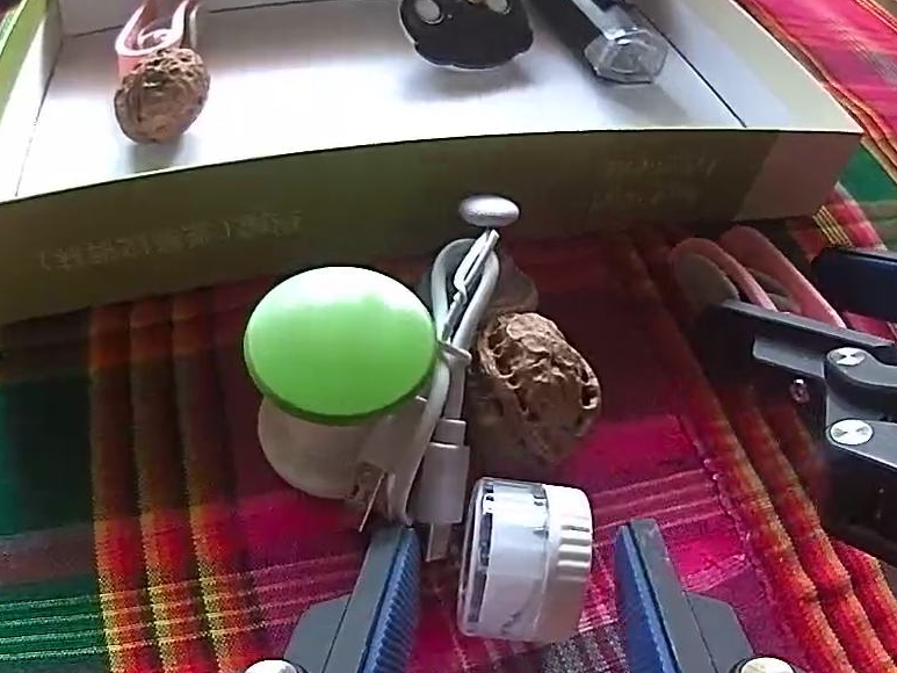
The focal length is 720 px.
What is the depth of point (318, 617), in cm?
9.1
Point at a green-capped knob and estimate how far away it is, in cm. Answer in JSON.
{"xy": [341, 342], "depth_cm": 11.9}
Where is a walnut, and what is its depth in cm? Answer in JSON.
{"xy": [533, 395], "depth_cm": 12.5}
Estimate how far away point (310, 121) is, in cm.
19.7
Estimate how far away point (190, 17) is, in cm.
19.9
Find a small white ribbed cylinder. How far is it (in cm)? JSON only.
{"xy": [523, 557], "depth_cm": 10.5}
